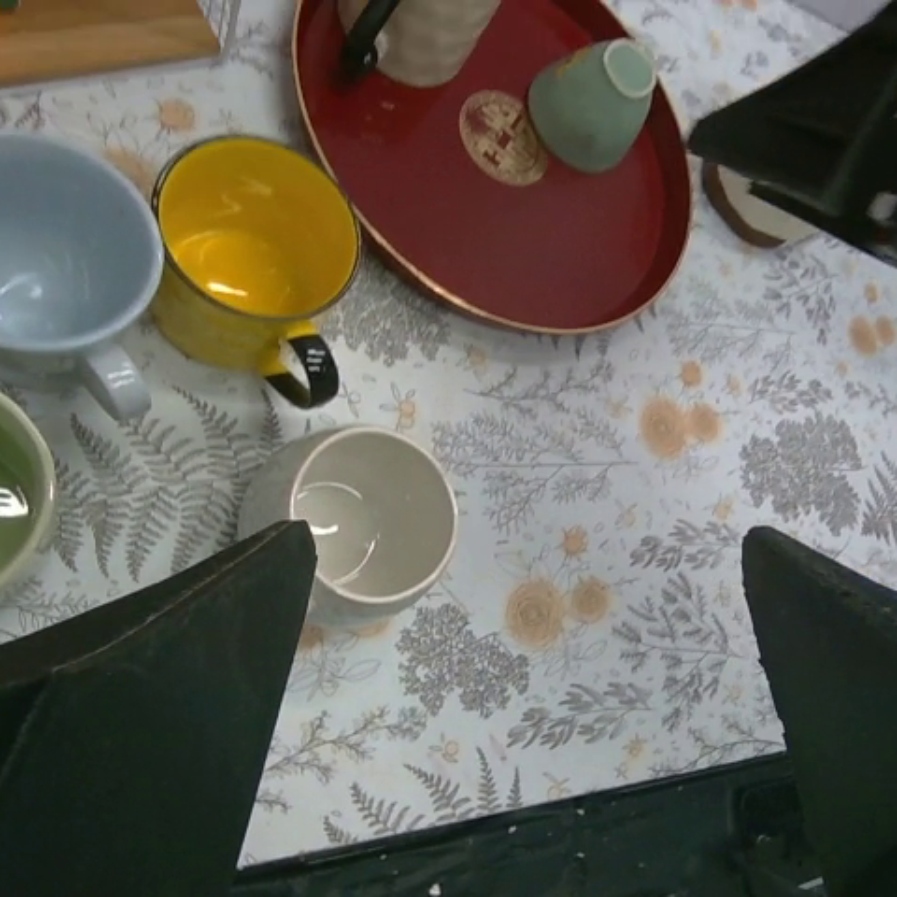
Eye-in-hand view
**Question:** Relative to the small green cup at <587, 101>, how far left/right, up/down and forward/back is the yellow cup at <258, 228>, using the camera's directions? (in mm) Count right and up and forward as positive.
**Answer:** [-181, -122, -114]

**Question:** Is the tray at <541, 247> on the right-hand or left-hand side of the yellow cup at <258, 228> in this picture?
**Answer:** right

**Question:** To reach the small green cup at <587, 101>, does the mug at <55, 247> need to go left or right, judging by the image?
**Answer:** right

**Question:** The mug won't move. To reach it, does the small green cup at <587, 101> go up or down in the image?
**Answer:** down

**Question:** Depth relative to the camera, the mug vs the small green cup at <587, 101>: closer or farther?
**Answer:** closer

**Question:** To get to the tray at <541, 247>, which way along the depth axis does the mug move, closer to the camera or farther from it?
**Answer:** farther

